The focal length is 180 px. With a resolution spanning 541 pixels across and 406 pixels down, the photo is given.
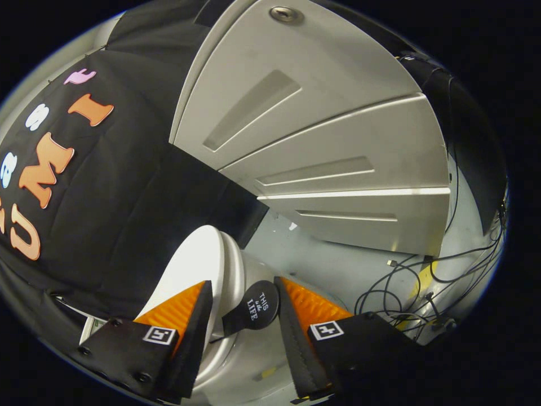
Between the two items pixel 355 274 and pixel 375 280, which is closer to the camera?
pixel 375 280

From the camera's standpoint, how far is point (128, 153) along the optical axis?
642mm

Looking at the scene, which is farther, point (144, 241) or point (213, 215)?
point (213, 215)

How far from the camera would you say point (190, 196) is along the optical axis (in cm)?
86.6

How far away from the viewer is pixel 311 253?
0.626 m

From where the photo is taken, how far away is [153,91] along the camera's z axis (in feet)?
2.084

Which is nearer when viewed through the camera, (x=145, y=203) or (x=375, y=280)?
(x=375, y=280)

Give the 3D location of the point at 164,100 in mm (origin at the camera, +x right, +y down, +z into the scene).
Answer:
(-504, -618, 686)

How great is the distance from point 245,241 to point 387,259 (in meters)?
0.802

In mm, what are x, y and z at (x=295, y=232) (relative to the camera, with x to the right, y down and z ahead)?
(105, 137, 746)

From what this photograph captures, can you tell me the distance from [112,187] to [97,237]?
1.001 ft

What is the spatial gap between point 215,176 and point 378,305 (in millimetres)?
941

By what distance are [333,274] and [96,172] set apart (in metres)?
1.075

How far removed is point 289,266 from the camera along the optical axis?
65.8 cm

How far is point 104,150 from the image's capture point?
0.561 metres

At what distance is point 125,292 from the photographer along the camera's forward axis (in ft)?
2.350

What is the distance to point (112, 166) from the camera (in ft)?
1.972
